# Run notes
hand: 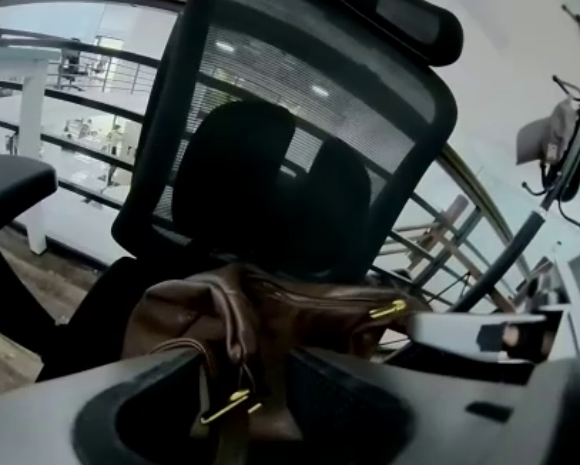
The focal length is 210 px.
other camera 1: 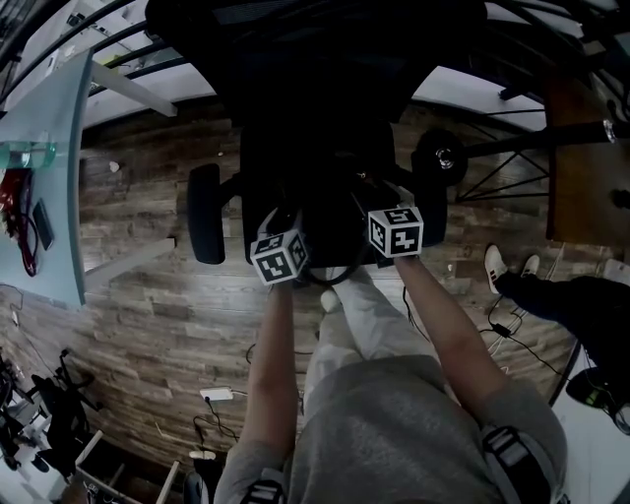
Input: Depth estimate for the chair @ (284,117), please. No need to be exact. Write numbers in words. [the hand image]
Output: thirty centimetres
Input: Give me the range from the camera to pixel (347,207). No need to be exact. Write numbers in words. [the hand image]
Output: thirty-seven centimetres
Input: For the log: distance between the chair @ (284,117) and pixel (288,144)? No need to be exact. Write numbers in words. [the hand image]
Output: four centimetres
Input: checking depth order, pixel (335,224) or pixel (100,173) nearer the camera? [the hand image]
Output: pixel (335,224)
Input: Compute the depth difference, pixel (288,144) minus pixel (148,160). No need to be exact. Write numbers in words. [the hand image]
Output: seven centimetres
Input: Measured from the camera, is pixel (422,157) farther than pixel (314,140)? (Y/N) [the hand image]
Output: Y
